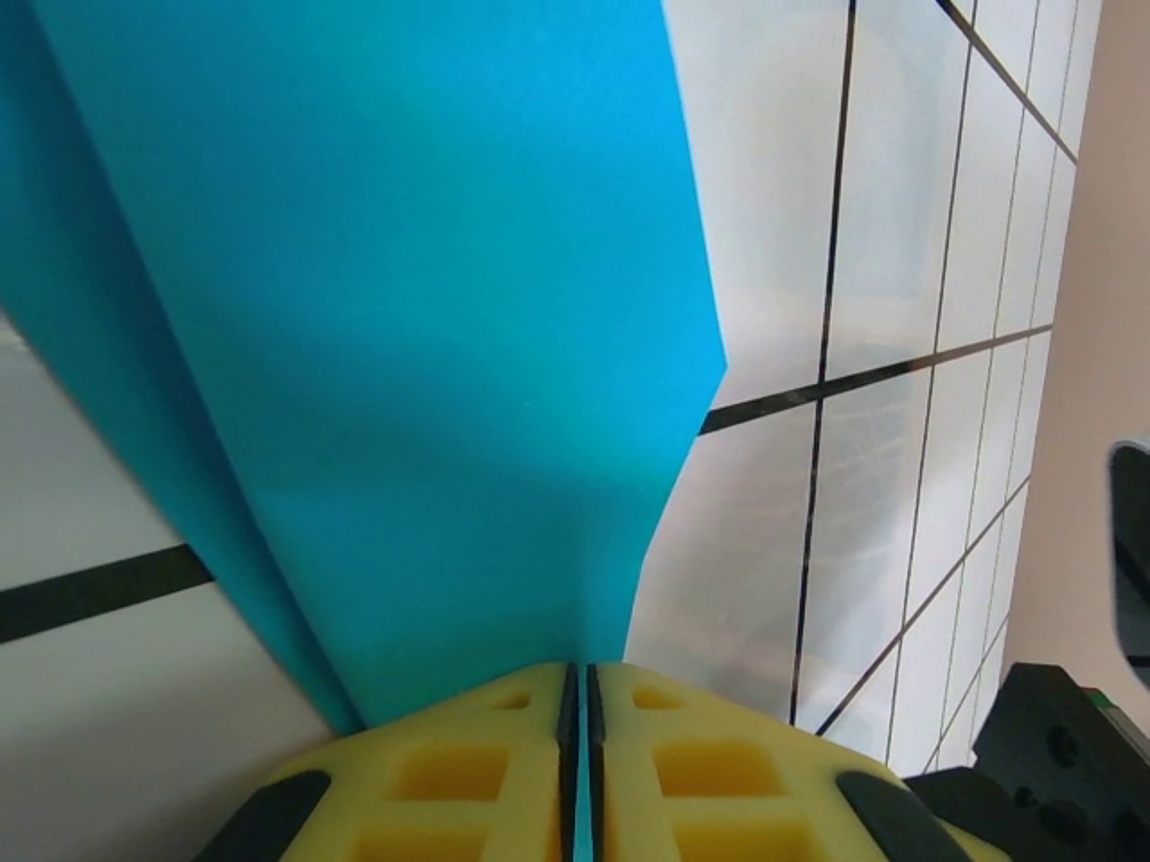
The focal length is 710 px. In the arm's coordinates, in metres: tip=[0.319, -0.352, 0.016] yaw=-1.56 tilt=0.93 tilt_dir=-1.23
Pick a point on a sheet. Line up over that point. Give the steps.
Sheet: pixel (414, 360)
Spot straight below the gripper: (536, 674)
Error right in the image: about -0.021 m
Error up in the image: about 0.045 m
Image right, in the arm's axes = (cos(yaw), sin(yaw)) = (cos(-1.56), sin(-1.56)) = (0.011, -1.000)
Image up, in the arm's axes = (-sin(yaw), cos(yaw)) = (1.000, 0.011)
Move = error right * image right + error up * image up = -0.021 * (0.011, -1.000) + 0.045 * (1.000, 0.011) = (0.045, 0.021) m
Goal = tip + move = (0.319, -0.352) + (0.045, 0.021) = (0.364, -0.331) m
Distance to move = sqrt(0.045^2 + 0.021^2) = 0.050 m
Lined up before moving (within 0.02 m)? 0.050 >= 0.02, so no
